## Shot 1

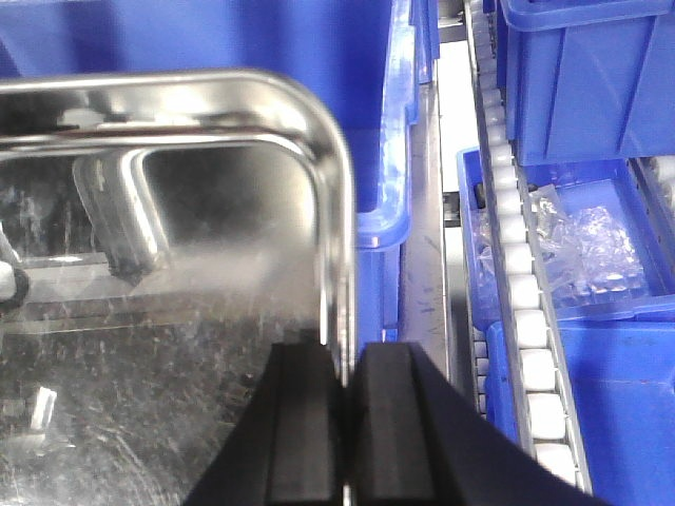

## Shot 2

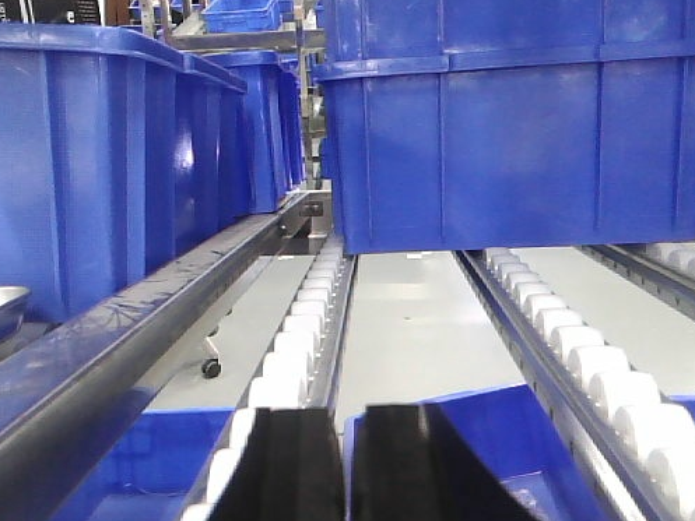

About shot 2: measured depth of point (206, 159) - 685 millimetres
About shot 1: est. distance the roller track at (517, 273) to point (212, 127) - 341 millimetres
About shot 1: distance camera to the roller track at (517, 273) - 441 millimetres
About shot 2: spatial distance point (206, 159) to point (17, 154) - 287 millimetres
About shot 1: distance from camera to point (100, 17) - 518 millimetres
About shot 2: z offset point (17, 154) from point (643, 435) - 123 millimetres
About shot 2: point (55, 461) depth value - 262 millimetres
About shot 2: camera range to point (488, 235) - 638 millimetres
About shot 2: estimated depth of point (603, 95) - 596 millimetres
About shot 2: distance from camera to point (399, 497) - 87 millimetres
